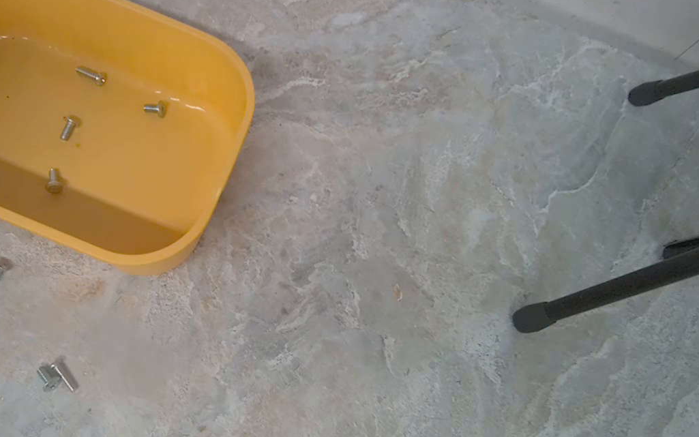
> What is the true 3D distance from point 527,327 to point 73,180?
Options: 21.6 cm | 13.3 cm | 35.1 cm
35.1 cm
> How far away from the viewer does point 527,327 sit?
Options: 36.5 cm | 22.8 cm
36.5 cm
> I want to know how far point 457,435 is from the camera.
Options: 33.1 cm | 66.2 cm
33.1 cm
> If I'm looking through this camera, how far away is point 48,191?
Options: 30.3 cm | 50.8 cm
30.3 cm
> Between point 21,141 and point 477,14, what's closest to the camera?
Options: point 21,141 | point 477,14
point 21,141
